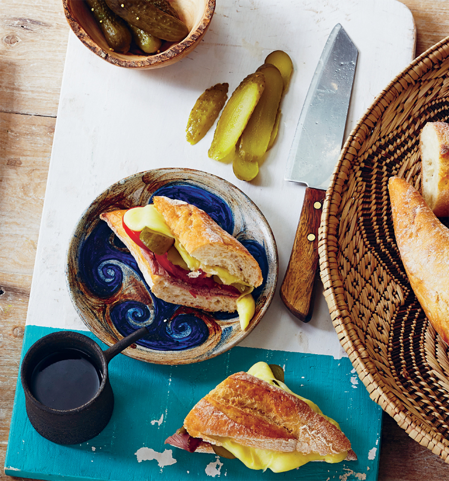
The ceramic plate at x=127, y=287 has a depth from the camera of 65.5 cm.
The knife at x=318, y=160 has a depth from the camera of 67.5 cm.
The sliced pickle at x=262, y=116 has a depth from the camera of 69.0 cm.
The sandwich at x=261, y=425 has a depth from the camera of 59.1 cm.
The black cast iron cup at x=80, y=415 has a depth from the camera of 57.9 cm.
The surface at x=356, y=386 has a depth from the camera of 65.6 cm.
